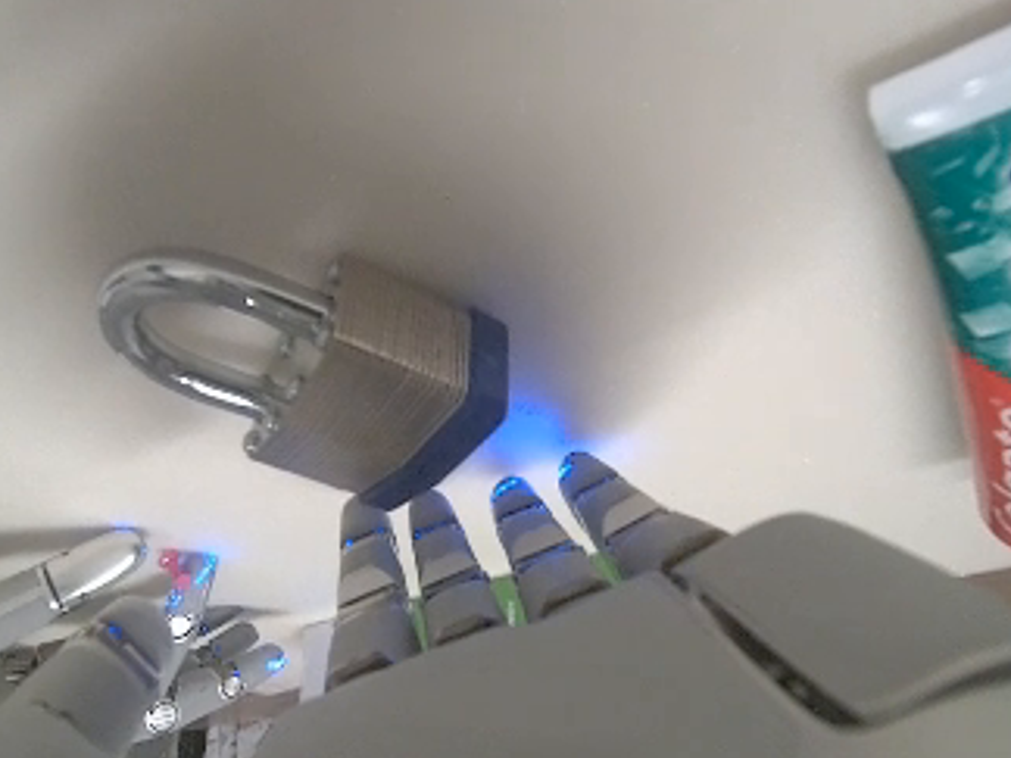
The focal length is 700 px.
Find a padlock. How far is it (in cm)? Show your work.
Location: (310, 379)
Opposite edges: (103, 277), (492, 433)
Size in the image = sqrt((492 - 103)**2 + (433 - 277)**2) = 419 px
Actual size ~ 7.1 cm
Distance from the camera = focal length * actual size / size in the image = 700 * 7.1 / 419 = 11.9 cm
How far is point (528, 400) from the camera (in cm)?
16.8
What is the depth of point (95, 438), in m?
0.178
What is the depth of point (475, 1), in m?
0.084
